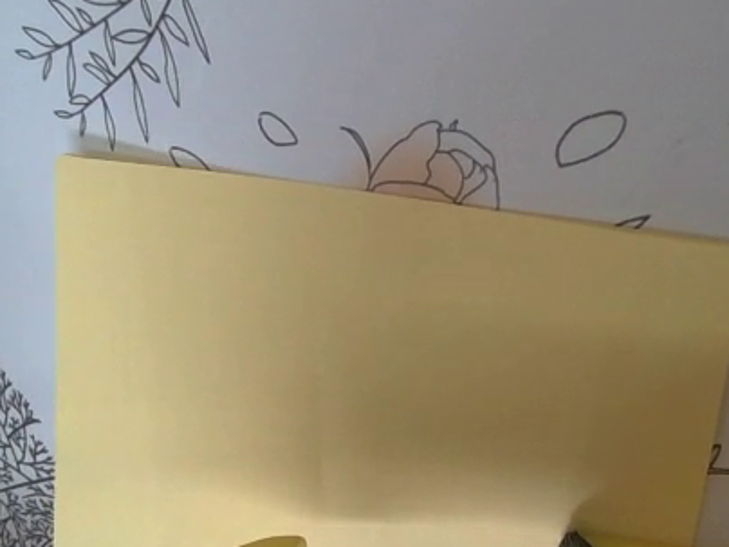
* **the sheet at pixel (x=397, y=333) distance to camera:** 9.1cm.
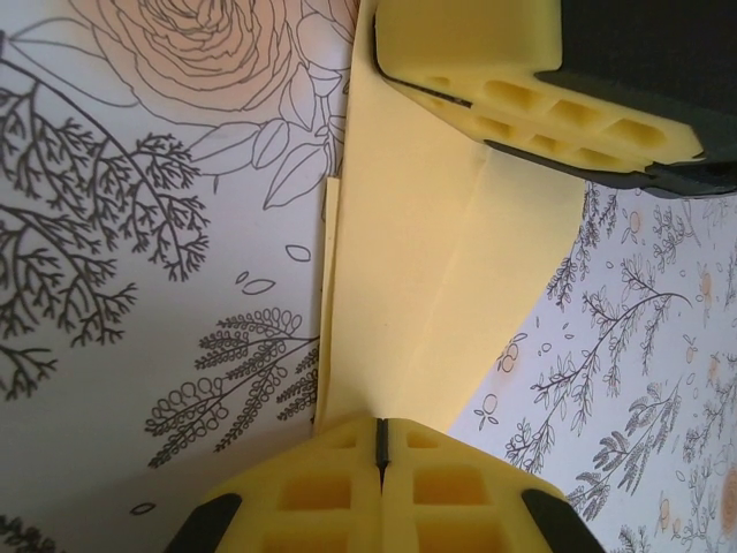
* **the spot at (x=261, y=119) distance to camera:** 8.1cm.
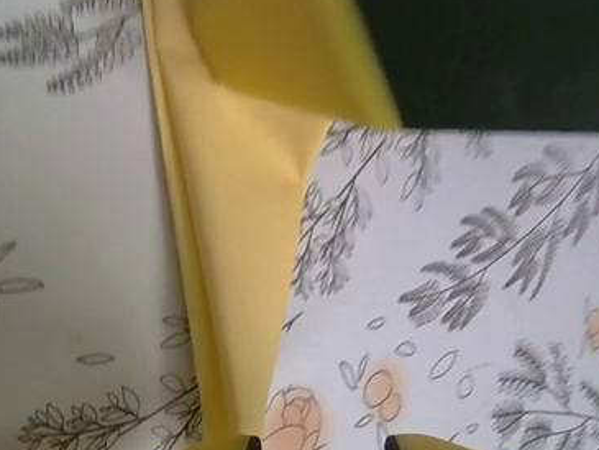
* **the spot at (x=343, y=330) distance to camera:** 13.7cm.
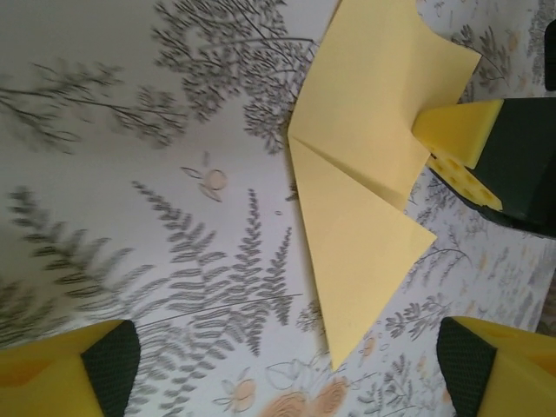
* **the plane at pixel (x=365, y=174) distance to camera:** 17.2cm.
